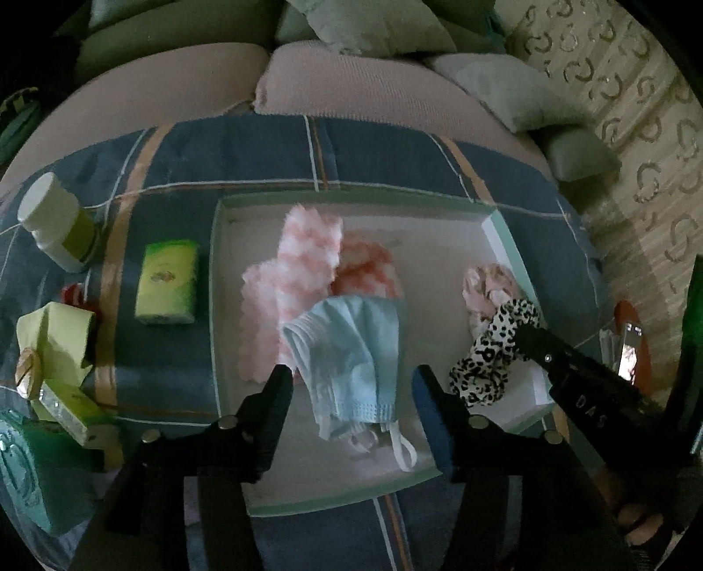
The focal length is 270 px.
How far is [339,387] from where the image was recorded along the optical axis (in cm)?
14.9

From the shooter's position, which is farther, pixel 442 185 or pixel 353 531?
pixel 442 185

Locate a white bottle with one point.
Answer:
[57,220]

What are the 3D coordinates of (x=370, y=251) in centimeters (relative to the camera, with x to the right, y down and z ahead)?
(1.4, -3.5, 18.6)

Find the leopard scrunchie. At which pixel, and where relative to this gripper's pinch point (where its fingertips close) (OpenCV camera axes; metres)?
[492, 356], offset (0.106, 0.006, 0.047)

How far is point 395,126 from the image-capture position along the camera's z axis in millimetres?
336

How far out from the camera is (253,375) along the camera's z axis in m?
0.169

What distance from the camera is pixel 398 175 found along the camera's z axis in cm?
28.0

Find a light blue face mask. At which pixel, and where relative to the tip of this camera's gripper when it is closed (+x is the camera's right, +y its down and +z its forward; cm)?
(347, 347), offset (-0.1, -1.0, 1.4)

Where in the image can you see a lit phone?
(628, 356)

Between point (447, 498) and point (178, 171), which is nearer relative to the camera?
point (447, 498)

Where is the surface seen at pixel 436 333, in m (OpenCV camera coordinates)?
(0.071, 0.026, 0.216)

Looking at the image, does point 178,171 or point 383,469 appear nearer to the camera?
point 383,469

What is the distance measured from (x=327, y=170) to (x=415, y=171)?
11.1cm

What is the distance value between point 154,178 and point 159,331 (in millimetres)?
166

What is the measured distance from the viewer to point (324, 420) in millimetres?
149

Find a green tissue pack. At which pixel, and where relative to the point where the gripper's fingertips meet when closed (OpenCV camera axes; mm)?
(167, 281), offset (-129, -49, 29)

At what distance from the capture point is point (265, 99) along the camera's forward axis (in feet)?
1.113

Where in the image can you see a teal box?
[27,475]

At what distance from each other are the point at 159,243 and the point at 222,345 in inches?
3.83

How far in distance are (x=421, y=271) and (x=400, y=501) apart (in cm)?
19.4

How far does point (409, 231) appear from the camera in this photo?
0.816 ft

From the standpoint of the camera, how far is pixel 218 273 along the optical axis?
0.577 ft
